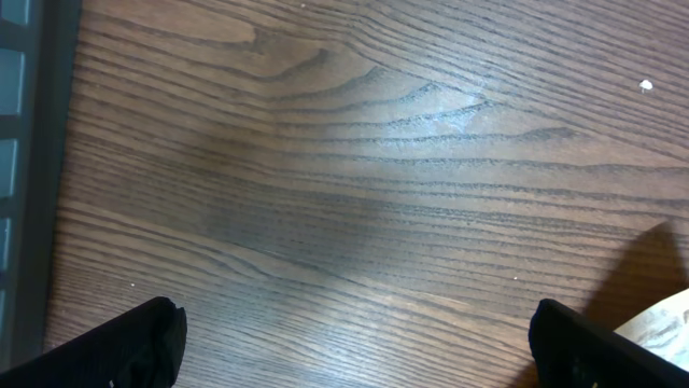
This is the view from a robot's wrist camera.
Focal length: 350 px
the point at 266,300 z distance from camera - 8.5 inches.
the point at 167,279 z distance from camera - 8.4 inches.
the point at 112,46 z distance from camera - 7.3 inches.
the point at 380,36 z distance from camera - 7.4 inches.
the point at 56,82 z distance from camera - 6.8 inches.
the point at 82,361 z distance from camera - 2.5 inches.
